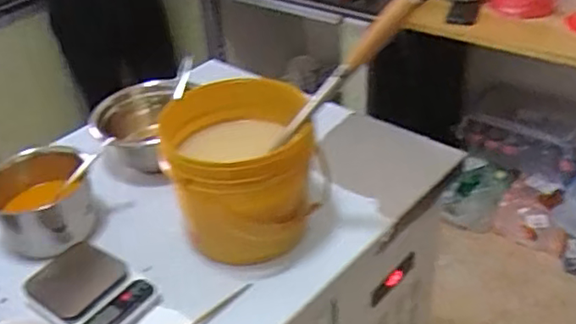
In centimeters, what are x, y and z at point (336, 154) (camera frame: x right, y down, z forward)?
(9.7, -1.4, 123.4)

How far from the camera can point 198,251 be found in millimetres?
954

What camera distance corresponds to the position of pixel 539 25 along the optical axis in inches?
64.14

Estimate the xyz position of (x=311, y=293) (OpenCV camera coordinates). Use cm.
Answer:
(3.3, 18.7, 87.2)

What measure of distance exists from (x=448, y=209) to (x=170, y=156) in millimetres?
1408

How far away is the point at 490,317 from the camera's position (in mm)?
1761

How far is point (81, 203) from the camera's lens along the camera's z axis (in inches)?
38.68

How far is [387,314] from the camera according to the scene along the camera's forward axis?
1.22m

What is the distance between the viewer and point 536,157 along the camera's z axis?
6.303 ft

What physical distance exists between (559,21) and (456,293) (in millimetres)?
794

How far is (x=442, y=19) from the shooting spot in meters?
1.60

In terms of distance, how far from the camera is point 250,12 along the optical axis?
204.3 cm

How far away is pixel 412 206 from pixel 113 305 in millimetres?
508

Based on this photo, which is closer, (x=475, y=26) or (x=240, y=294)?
(x=240, y=294)

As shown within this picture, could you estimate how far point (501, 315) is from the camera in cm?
176.8

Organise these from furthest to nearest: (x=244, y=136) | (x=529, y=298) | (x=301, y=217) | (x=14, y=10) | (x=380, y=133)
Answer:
(x=14, y=10)
(x=529, y=298)
(x=380, y=133)
(x=244, y=136)
(x=301, y=217)

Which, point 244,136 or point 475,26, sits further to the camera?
point 475,26

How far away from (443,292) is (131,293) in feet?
3.81

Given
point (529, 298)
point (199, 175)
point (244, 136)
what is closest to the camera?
point (199, 175)

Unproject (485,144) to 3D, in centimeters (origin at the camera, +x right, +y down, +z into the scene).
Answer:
(62.4, -5.5, 197.0)

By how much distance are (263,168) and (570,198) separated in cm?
130.9

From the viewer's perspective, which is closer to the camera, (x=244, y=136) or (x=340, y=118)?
(x=244, y=136)

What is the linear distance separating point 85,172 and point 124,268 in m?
0.19
